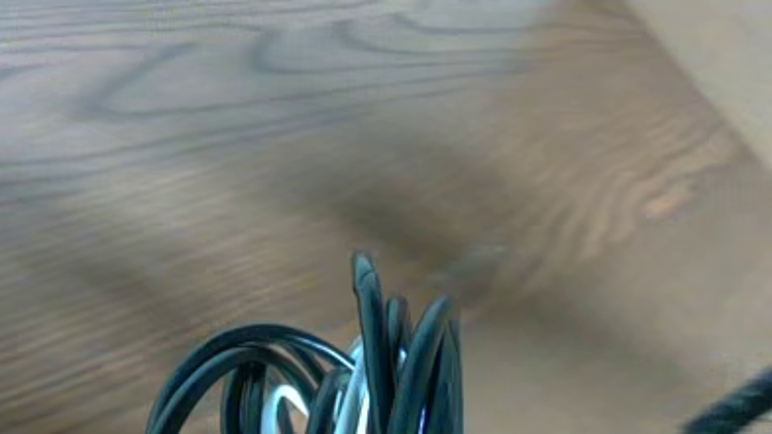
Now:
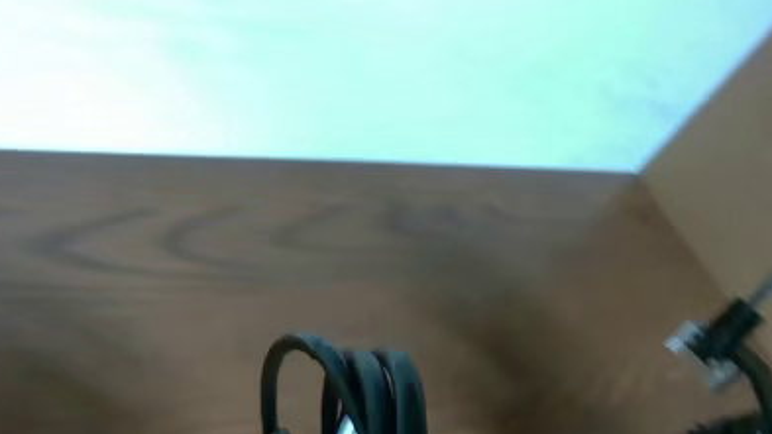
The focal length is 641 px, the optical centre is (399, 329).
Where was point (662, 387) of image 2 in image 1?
[645, 223]
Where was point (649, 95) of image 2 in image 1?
out of view
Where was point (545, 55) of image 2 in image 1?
out of view
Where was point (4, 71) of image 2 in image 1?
out of view
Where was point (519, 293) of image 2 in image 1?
[451, 130]
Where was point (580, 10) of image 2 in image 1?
out of view
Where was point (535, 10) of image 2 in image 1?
out of view
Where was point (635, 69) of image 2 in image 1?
out of view
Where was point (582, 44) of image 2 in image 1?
out of view
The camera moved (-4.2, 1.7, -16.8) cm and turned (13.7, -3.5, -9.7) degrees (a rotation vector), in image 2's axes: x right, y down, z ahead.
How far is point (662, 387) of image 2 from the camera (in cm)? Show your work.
Match in image 1: (645, 223)
Lens distortion: small
Without the rotation = (645, 223) rotated by (-13.7, 3.5, 9.7) degrees = (692, 423)
Shift in y = 423 − 387 = 36 px
Pixels from centre = 423 − 329 = 94 px
Depth = (focal length × move down − pixels from centre × move ahead) ÷ shift = (641 × 1.7 − 94 × (-16.8)) ÷ 36 = (1089.7 − (-1579.2)) ÷ 36 = 2668.9 ÷ 36 = 74.1 cm
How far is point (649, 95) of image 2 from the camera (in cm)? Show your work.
Match in image 1: out of view, so can't triangulate
Estimated depth ≈ 86.9 cm
